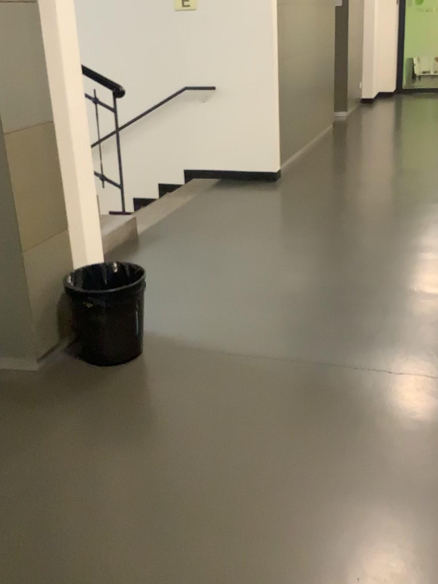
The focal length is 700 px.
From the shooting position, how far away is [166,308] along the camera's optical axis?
387 centimetres

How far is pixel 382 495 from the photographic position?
2.31 m

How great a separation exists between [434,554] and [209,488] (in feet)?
2.46

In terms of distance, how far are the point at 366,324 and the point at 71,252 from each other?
4.93 feet

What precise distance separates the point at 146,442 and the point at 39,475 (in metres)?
0.40

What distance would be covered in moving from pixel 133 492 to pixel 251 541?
0.47m

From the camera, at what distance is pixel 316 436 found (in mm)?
2655

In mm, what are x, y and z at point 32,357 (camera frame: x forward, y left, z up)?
(3252, 850, -298)

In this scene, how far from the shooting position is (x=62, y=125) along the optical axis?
3.20m

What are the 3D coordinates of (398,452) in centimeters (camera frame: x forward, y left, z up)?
(252, -64, -57)

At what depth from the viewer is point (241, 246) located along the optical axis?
4793 millimetres

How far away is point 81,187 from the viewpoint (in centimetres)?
335

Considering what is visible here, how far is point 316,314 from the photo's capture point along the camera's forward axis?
3.70m

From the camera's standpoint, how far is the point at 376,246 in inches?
183

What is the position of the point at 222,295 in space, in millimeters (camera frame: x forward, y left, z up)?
(4011, -19, -19)

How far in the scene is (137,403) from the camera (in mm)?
2953
